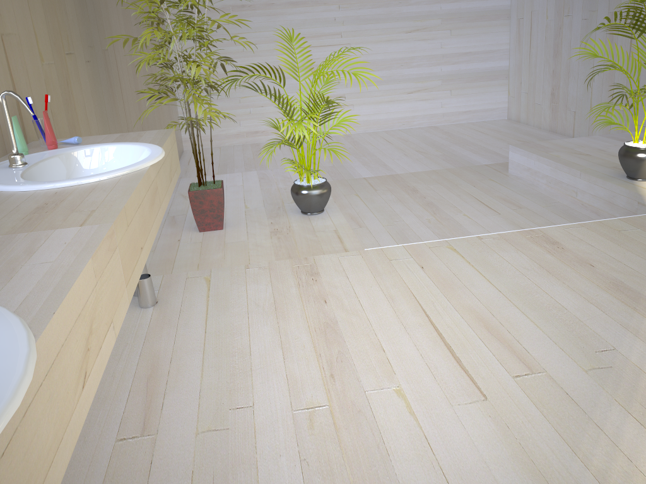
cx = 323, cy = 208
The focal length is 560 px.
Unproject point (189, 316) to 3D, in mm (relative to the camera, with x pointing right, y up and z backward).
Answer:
(-560, -452, -2343)

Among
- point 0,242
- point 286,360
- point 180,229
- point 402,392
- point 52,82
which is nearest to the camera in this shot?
point 0,242

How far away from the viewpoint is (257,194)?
13.4 ft

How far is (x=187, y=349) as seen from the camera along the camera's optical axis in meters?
2.09

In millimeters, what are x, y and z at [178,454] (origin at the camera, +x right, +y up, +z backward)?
(-405, -687, -1561)

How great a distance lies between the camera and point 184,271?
281cm

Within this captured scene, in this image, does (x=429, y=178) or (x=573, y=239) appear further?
(x=429, y=178)

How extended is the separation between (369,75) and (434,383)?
6.21 m

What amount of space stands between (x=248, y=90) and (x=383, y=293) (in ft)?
17.8

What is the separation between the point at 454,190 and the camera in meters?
4.77

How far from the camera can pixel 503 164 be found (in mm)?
5500

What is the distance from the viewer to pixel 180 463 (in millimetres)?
1525

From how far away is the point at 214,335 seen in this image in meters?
2.17

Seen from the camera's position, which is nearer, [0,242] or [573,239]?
[0,242]

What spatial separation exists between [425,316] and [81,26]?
7.77 ft

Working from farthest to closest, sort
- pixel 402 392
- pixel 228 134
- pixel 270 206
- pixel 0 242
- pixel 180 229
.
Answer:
1. pixel 228 134
2. pixel 270 206
3. pixel 180 229
4. pixel 402 392
5. pixel 0 242

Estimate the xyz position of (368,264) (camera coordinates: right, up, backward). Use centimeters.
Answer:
(22, -27, -273)

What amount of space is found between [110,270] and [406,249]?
2032 mm

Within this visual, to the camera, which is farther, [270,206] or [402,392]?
[270,206]

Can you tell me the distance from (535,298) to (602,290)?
0.29 meters

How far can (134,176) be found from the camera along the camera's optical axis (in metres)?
1.44

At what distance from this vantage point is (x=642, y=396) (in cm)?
166

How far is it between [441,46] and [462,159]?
242cm
